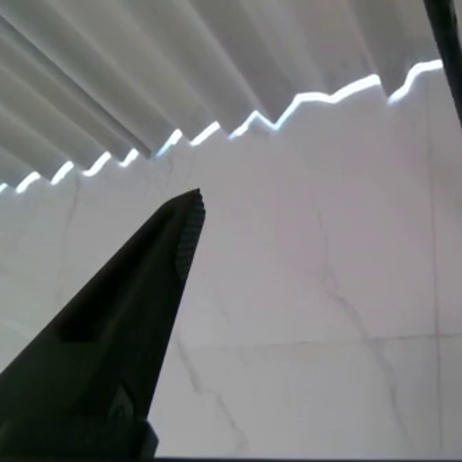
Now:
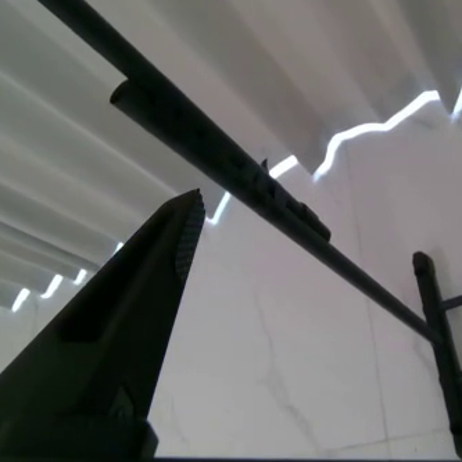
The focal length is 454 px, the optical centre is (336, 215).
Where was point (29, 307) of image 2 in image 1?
[70, 182]
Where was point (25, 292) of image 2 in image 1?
[69, 165]
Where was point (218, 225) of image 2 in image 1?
[282, 130]
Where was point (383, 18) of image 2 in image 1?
out of view
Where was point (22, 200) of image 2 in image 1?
[100, 63]
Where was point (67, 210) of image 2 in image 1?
[139, 83]
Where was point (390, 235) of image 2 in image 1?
out of view
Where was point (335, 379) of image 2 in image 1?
[390, 278]
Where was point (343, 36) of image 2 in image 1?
out of view
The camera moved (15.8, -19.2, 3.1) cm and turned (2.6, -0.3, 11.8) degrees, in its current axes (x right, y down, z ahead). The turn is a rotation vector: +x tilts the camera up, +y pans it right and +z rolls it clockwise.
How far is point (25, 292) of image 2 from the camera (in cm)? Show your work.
In image 1: (69, 165)
Lens distortion: small
Corrected for the turn = (69, 165) rotated by (-2.6, 0.3, -11.8) degrees = (70, 241)
Shift in y = 241 - 292 = -51 px
Pixels from centre = 241 - 215 = 26 px
Depth = (focal length * move down - pixels from centre * move ahead) / shift = (454 * (-19.2) - 26 * 3.1) / (-51) = (-8716.8 - 80.6) / (-51) = -8797.4 / (-51) = 172.5 cm
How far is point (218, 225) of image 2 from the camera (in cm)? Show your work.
In image 1: (282, 130)
Lens distortion: small
Corrected for the turn = (282, 130) rotated by (-2.6, 0.3, -11.8) degrees = (271, 164)
Shift in y = 164 - 225 = -61 px
Pixels from centre = 164 - 215 = -51 px
Depth = (focal length * move down - pixels from centre * move ahead) / shift = (454 * (-19.2) - (-51) * 3.1) / (-61) = (-8716.8 - (-158.1)) / (-61) = -8558.7 / (-61) = 140.3 cm
